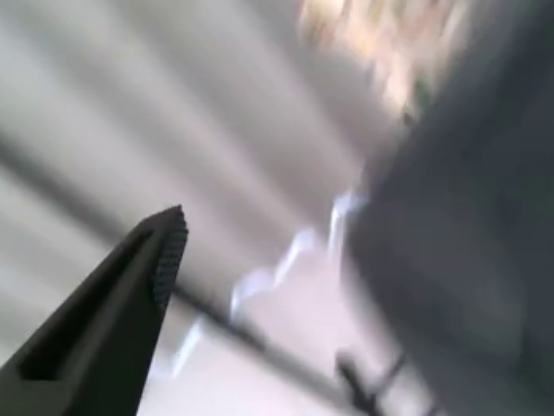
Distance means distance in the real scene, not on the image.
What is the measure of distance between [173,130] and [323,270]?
56.0 centimetres

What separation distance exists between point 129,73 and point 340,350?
82.0 centimetres

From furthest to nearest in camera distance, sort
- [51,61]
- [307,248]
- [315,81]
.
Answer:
[307,248], [315,81], [51,61]

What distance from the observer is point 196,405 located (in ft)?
4.756

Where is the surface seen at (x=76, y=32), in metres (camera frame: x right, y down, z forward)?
(-0.401, -0.355, 1.118)

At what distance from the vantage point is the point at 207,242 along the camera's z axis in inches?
58.48

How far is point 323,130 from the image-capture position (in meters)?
1.420

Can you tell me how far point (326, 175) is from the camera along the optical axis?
1.503m

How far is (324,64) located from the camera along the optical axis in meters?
1.327

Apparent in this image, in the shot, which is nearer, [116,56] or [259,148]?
[116,56]

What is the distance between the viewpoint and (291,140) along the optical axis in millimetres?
1404

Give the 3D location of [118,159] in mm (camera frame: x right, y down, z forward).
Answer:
(-371, -113, 1284)

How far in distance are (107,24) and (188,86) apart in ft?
0.680

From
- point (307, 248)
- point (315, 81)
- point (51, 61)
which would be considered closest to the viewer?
point (51, 61)

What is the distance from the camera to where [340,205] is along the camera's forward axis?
154.9cm

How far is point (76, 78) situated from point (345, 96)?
0.649 m

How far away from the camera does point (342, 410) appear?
117.9 centimetres

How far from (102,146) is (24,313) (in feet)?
1.596

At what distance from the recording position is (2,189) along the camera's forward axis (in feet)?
3.968

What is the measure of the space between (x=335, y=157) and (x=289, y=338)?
52.6 centimetres

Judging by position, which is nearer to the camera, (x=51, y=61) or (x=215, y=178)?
(x=51, y=61)

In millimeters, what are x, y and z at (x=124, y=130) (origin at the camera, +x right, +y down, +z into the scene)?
(-347, -177, 1254)

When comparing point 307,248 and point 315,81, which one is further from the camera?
point 307,248
